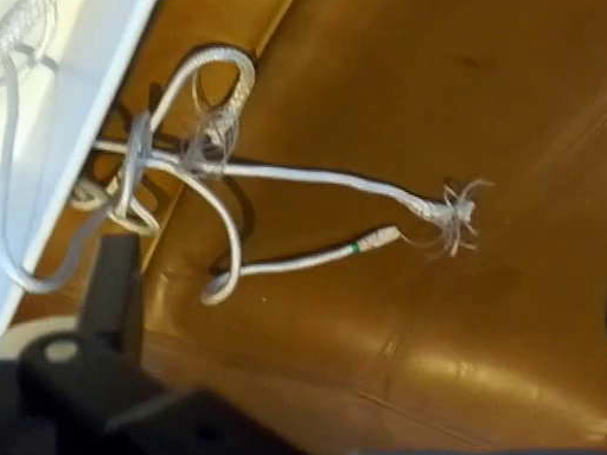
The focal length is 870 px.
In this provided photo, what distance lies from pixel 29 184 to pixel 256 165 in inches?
6.46

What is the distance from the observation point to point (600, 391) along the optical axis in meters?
0.71

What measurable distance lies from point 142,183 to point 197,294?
0.10 meters

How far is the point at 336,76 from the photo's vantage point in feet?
1.66

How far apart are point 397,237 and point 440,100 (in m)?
0.11

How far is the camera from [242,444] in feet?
0.30

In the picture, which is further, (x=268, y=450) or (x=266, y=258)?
(x=266, y=258)

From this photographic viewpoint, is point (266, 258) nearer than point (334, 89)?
No

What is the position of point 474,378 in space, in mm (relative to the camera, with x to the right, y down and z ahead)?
(129, 115, 689)

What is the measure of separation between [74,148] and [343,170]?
0.25 meters

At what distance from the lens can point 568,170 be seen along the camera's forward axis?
1.868 ft

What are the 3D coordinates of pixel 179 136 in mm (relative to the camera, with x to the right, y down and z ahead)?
(-76, -55, 522)

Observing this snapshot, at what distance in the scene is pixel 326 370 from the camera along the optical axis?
2.167ft

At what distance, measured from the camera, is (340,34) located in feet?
1.60

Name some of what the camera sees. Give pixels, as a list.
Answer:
- thin white cord (296,174)

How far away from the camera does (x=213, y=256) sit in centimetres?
59.2

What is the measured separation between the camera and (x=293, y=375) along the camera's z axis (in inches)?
25.75

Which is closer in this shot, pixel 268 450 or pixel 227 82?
pixel 268 450
